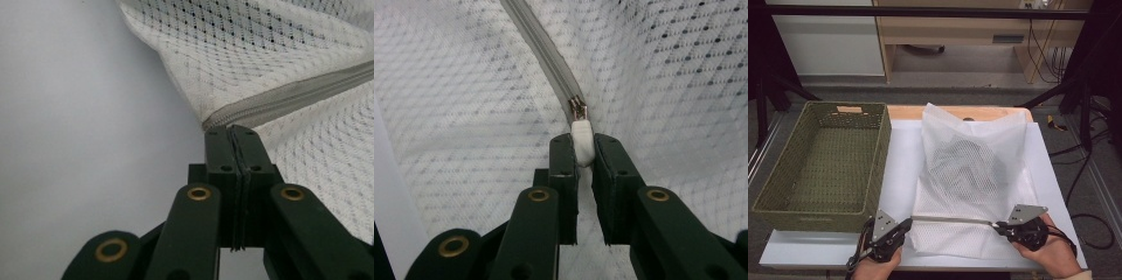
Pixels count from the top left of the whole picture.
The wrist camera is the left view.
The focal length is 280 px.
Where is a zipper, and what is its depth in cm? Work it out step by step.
Position in the image: (314, 89)
Edges: (323, 73), (332, 96)
Size in pixels = sqrt((332 - 323)^2 + (96 - 73)^2) = 25 px
Actual size ≈ 1.5 cm
Depth = focal length * actual size / size in pixels = 280 * 1.5 / 25 = 16.8 cm
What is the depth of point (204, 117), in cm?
14.0
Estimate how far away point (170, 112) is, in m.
0.187
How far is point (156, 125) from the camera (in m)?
0.179
